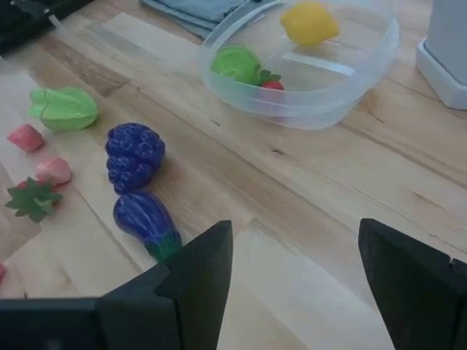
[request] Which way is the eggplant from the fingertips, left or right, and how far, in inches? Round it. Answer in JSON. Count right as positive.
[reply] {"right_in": -4}
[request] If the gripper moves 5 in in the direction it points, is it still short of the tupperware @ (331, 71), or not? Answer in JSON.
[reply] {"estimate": true}
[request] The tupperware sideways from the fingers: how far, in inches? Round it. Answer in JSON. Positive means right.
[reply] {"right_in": 2}
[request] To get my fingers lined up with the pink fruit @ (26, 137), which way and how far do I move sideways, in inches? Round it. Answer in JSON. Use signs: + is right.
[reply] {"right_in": -11}
